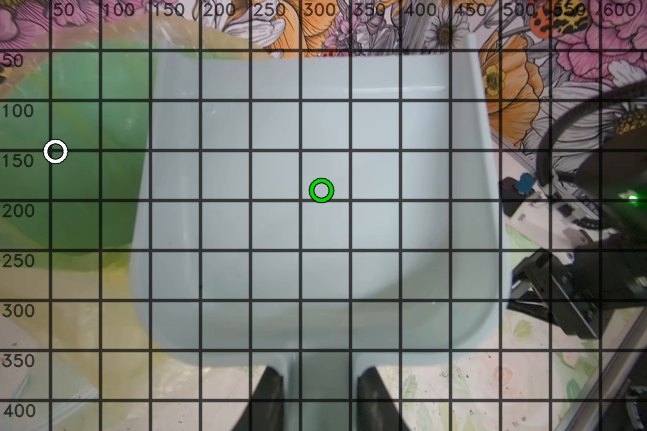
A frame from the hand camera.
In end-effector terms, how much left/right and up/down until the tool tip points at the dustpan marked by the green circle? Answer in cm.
right by 0.1, up by 4.7
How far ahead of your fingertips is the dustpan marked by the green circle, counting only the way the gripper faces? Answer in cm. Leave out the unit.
3.9
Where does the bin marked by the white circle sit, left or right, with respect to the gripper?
left
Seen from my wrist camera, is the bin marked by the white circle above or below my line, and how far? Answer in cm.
up by 3.0
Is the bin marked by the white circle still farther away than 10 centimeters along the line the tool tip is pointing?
Yes.
